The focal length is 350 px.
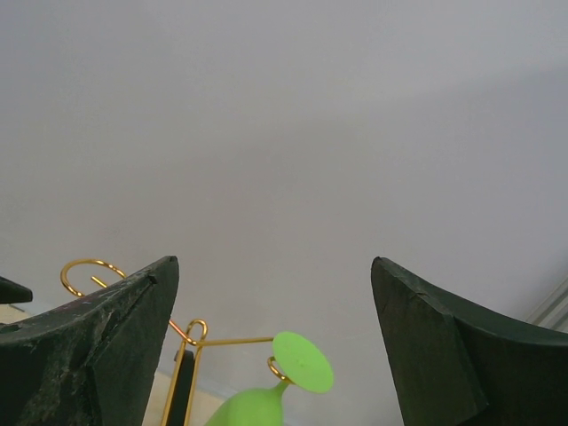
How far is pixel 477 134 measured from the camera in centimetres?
45.9

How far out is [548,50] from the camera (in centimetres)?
42.0

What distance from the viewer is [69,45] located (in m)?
0.45

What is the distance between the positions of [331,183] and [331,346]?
0.953ft

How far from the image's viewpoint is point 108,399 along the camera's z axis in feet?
0.29

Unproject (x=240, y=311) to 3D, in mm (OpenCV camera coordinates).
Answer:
(-73, 161, 582)

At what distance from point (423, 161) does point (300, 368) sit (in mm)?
317

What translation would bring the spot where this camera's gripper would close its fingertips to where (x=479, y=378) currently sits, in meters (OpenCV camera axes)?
(0.044, 0.014, -0.078)

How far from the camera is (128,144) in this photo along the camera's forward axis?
1.608 ft

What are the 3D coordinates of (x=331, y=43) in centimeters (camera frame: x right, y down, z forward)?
(5.9, -21.4, 43.1)

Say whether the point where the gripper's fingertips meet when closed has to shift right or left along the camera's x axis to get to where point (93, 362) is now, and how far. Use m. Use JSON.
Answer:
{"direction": "left", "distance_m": 0.041}

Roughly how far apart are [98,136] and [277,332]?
414mm

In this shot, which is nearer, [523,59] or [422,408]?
[422,408]

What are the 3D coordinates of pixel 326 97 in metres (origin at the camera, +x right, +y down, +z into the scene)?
(0.056, -0.156, 0.455)

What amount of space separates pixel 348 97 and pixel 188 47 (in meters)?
0.21

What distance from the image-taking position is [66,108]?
47.6cm

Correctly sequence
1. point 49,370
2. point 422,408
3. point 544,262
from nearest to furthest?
point 49,370, point 422,408, point 544,262

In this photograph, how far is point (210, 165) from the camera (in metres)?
0.50

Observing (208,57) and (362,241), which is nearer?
(208,57)

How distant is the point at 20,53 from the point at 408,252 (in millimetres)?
606

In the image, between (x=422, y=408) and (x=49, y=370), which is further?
(x=422, y=408)

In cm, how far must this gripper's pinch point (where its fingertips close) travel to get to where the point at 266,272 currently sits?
41.1

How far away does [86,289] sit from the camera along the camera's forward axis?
22.65 inches

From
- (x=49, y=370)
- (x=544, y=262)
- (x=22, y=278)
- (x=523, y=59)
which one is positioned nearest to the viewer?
(x=49, y=370)

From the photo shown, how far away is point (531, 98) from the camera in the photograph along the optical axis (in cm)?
44.0

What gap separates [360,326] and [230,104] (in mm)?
407

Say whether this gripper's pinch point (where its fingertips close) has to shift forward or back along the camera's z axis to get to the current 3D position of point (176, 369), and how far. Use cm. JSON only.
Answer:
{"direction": "forward", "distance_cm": 13.1}
